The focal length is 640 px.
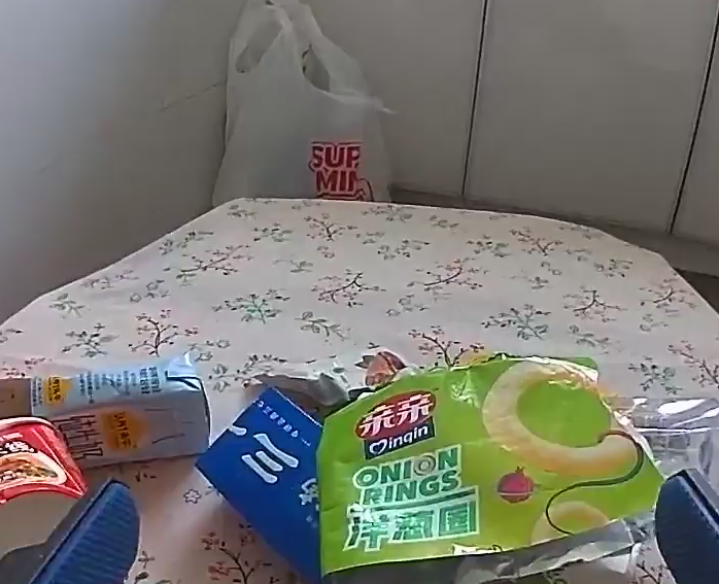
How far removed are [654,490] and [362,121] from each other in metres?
0.85

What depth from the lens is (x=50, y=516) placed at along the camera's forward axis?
206 millimetres

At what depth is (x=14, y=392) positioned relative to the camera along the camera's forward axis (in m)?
0.29

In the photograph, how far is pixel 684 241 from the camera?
109.3 centimetres

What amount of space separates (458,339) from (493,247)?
0.16 meters

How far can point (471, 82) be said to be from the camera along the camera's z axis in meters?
1.05

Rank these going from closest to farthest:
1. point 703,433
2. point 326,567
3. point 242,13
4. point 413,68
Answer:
point 326,567, point 703,433, point 242,13, point 413,68

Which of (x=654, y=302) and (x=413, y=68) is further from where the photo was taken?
(x=413, y=68)

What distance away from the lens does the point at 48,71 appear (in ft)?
1.92

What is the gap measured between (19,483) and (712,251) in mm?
1206

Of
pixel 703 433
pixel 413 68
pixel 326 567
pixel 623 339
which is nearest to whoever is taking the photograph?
pixel 326 567

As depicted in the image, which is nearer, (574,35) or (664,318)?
(664,318)

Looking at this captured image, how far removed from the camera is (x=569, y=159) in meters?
1.07

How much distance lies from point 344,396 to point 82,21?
21.51 inches

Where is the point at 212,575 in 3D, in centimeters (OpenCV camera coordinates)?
(-7.0, 13.0, 26.8)

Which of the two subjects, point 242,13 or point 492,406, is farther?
point 242,13

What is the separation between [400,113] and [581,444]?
0.96 metres

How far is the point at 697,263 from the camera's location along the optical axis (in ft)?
3.63

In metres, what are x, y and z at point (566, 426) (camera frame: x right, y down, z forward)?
(0.080, 0.053, 0.234)

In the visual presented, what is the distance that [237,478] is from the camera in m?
0.27

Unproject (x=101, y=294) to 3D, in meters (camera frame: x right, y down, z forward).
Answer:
(-0.207, 0.001, 0.480)

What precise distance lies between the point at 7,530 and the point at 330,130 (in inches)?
32.93

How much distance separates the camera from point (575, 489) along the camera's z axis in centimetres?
20.8
